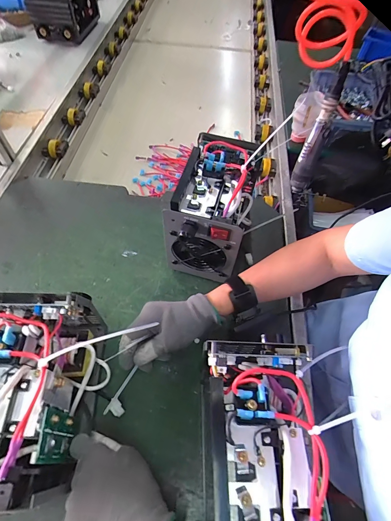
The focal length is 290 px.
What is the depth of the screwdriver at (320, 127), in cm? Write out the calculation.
Opposite edges: (345, 61), (294, 194)
Real size parallel to the image plane ≈ 27.2 cm
Apparent size = √((345 - 294)² + (194 - 61)²) = 142 px
Distance from the camera = focal length · real size / apparent size = 290 · 27.2 / 142 = 55.5 cm
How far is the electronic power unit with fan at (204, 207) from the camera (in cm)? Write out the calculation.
Opposite edges: (227, 137), (188, 274)
Real size parallel to the image plane ≈ 24.5 cm
Apparent size = √((227 - 188)² + (274 - 137)²) = 142 px
Distance from the camera = focal length · real size / apparent size = 290 · 24.5 / 142 = 50.0 cm
